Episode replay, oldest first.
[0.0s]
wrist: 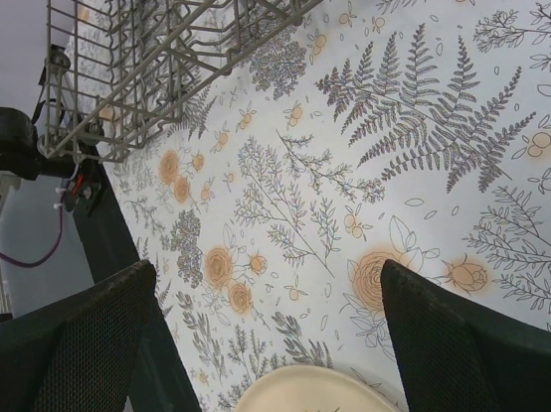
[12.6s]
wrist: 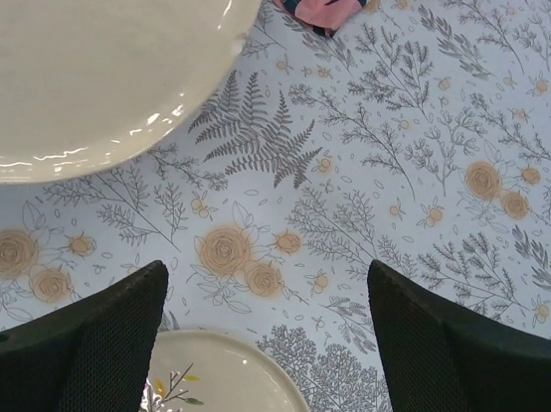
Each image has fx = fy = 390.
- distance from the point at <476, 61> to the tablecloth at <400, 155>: 146 millimeters
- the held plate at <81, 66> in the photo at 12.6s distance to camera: 189 millimeters
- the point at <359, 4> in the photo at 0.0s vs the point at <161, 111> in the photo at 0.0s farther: the point at <161, 111> in the photo at 0.0s
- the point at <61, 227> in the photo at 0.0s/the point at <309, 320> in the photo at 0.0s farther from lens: the point at <61, 227> in the photo at 0.0s
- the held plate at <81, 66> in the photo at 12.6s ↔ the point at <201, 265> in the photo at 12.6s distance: 186 millimeters
